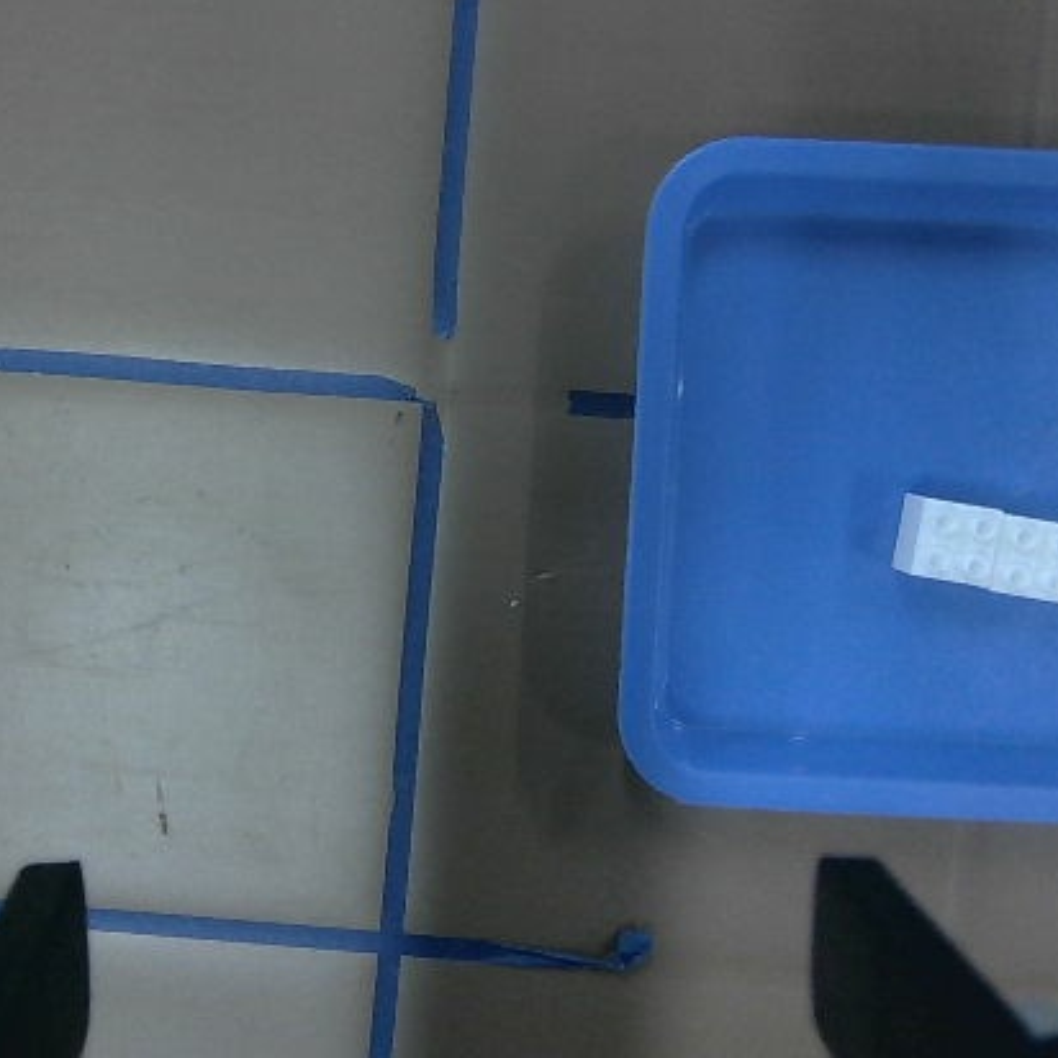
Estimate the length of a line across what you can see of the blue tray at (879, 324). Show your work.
Actual span: about 26.2 cm
Opposite edges: (897, 811), (924, 147)
Apparent span = sqrt((924 - 897)^2 + (811 - 147)^2) = 665 px
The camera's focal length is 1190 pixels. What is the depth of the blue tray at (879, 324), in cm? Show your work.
Distance from the camera = focal length * actual span / apparent span = 1190 * 26.2 / 665 = 46.9 cm
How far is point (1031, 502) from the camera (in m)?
0.496
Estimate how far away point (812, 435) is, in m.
0.497
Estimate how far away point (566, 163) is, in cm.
49.5
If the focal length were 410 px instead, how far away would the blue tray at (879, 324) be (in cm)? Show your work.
Distance from the camera = focal length * actual span / apparent span = 410 * 26.2 / 665 = 16.2 cm
